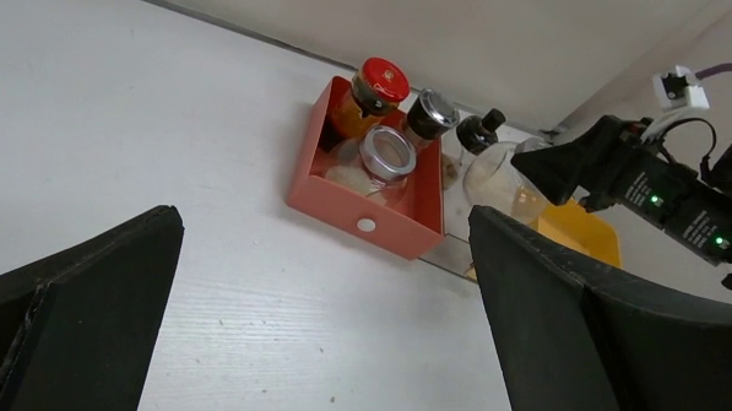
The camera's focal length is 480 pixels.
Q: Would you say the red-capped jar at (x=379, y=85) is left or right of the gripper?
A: right
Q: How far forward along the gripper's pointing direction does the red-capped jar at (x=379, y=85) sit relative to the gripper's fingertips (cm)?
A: Approx. 34.1 centimeters.
